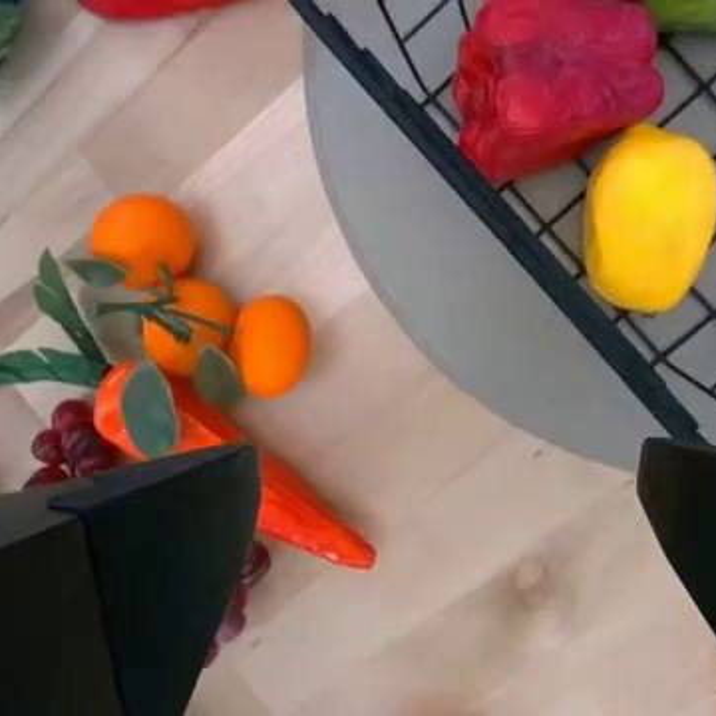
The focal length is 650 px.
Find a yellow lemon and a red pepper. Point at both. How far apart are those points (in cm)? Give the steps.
Yellow lemon: at (651, 211), depth ≈ 23.5 cm
Red pepper: at (559, 80), depth ≈ 22.2 cm
Gap across the image ≈ 5.6 cm
Depth gap = 23.5 - 22.2 = 1.3 cm
Total distance = sqrt(gap across the image^2 + depth gap^2) = sqrt(5.6^2 + 1.3^2) = 5.7 cm
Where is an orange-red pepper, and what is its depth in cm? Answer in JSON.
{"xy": [293, 518], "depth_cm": 28.7}
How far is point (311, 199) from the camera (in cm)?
29.3
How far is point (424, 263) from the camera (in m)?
0.29
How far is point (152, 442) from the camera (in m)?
0.27
